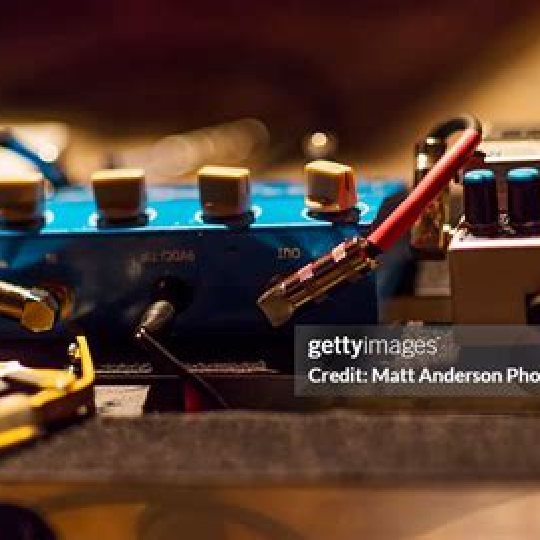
| direct distance the red cable @ (425, 191)–the cable connector @ (2, 298) (meters) | 0.146 |
| the blue effects pedal @ (179, 255) distance from pixel (8, 265) (meters) | 0.062 |
| sensor-to-cable connector @ (2, 298) distance (meters) | 0.710 |
| the blue effects pedal @ (179, 255) depth (meters) | 0.722 |
| which nearer pixel (8, 265) or pixel (116, 459) | pixel (116, 459) |
| depth of the red cable @ (425, 191) (meters) | 0.681 |
